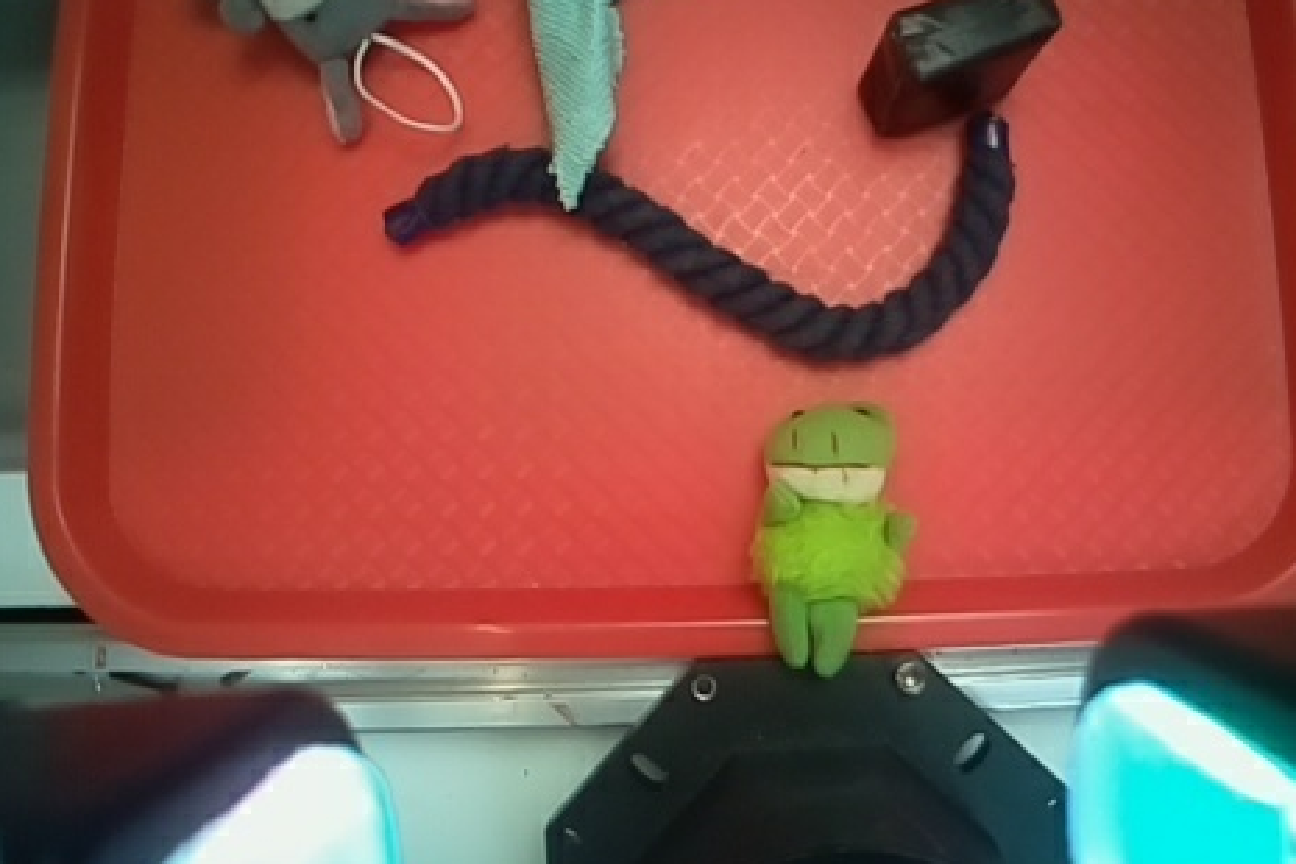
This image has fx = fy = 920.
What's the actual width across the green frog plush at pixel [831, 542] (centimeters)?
4 centimetres
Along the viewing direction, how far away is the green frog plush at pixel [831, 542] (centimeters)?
25 centimetres
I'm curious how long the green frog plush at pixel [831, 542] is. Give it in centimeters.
8 centimetres
